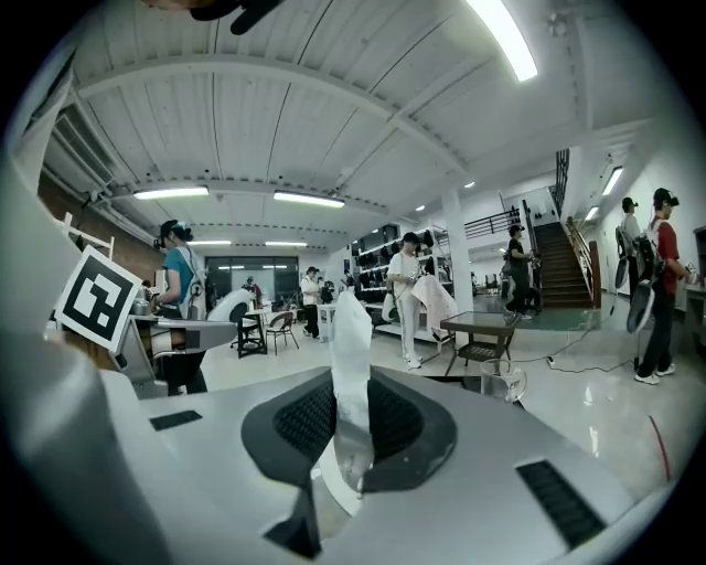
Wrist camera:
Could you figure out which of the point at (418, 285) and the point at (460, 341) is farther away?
As for the point at (418, 285) and the point at (460, 341), the farther away is the point at (460, 341).
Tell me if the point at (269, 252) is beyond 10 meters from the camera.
no
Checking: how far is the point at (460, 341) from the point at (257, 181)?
From the point at (460, 341) to the point at (257, 181) it is 4.2 meters.
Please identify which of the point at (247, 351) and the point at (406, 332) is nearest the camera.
Comparing the point at (247, 351) and the point at (406, 332), the smaller distance from the camera belongs to the point at (406, 332).
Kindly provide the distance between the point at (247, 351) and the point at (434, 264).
Straight-line distance, the point at (247, 351) to the point at (434, 264): 3.4 meters.
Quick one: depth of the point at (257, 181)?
The camera is separated from the point at (257, 181) by 2.3 meters.
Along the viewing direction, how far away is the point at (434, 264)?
The camera is separated from the point at (434, 264) by 2.2 meters.
